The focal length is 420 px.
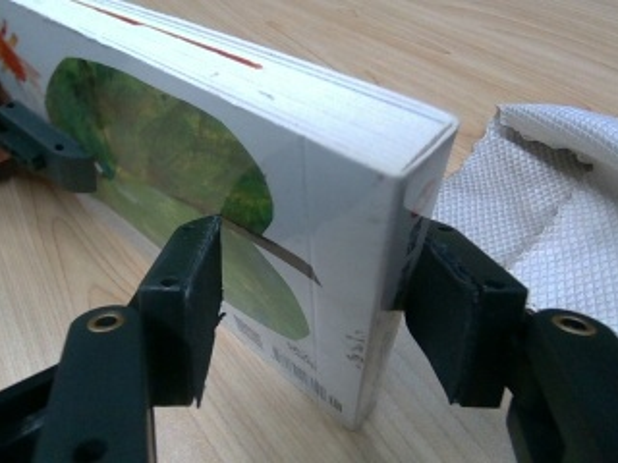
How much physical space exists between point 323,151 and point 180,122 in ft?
0.12

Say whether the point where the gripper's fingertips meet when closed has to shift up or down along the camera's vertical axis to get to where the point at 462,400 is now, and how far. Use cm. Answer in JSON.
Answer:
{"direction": "down", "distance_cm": 2.5}

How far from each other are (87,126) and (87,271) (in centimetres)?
8.8

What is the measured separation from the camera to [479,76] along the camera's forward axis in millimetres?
290

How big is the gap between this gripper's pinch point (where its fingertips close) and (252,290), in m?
0.02

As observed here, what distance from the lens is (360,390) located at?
0.11 meters

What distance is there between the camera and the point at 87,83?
0.364 feet

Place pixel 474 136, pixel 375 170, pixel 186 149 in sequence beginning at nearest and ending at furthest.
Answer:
pixel 375 170 < pixel 186 149 < pixel 474 136

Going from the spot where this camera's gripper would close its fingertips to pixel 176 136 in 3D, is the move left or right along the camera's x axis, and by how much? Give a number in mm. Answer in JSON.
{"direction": "left", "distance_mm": 27}

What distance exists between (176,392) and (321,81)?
0.06 meters

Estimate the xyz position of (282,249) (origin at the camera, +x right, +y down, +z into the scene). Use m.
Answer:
(-0.006, 0.004, 0.089)

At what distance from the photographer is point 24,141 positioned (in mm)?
154

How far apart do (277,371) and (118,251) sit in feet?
0.34

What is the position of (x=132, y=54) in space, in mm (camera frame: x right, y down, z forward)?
(-37, -37, 85)

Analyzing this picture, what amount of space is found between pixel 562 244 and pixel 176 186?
0.16 metres

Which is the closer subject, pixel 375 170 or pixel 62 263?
pixel 375 170

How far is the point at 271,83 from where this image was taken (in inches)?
2.97

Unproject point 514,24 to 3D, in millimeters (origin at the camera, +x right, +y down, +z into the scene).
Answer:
(155, -158, 332)

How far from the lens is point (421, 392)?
0.529 ft

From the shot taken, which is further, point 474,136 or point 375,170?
point 474,136

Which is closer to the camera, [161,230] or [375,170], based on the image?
[375,170]

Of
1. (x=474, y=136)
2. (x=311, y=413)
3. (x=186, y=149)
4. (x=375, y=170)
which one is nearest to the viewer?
(x=375, y=170)

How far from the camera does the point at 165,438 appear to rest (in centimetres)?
15.1

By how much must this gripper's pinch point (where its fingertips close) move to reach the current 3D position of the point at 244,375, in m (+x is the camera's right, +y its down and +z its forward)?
(-0.024, 0.051, 0.053)

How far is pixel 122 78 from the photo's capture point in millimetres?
92

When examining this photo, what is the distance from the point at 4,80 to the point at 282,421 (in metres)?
0.19

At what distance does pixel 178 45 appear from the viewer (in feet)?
0.29
